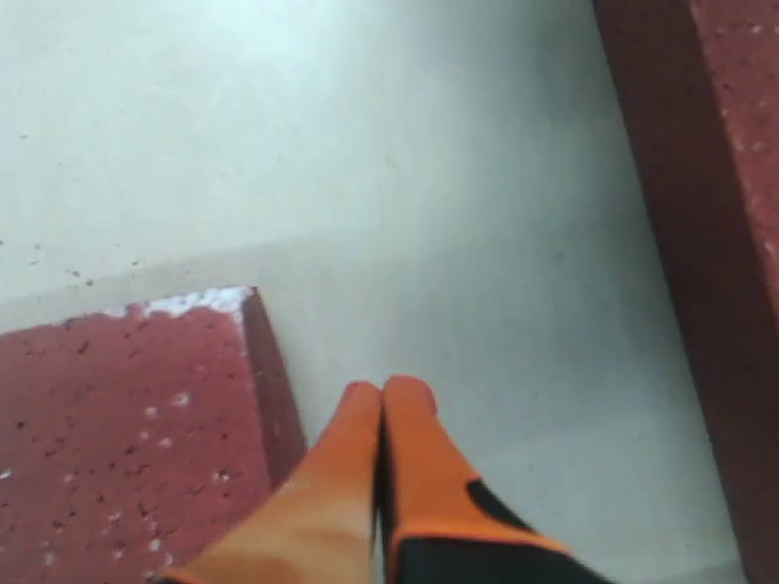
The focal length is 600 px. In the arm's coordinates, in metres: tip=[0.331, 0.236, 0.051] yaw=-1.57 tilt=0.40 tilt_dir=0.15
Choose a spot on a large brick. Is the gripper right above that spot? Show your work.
Large brick: pixel (694, 63)
Going straight down, the gripper lands at: (395, 378)
Offset right in the image: about 0.070 m
Offset up in the image: about 0.083 m
Image right, in the arm's axes = (cos(yaw), sin(yaw)) = (cos(-1.57), sin(-1.57)) = (0.001, -1.000)
Image up, in the arm's axes = (-sin(yaw), cos(yaw)) = (1.000, 0.001)
Move = offset right * image right + offset up * image up = 0.070 * (0.001, -1.000) + 0.083 * (1.000, 0.001) = (0.083, -0.070) m
Goal = tip + move = (0.331, 0.236) + (0.083, -0.070) = (0.414, 0.166) m
Length of the move = sqrt(0.083^2 + (-0.070)^2) = 0.109 m
Lined up (within 0.02 m)? 0.109 >= 0.02, so no
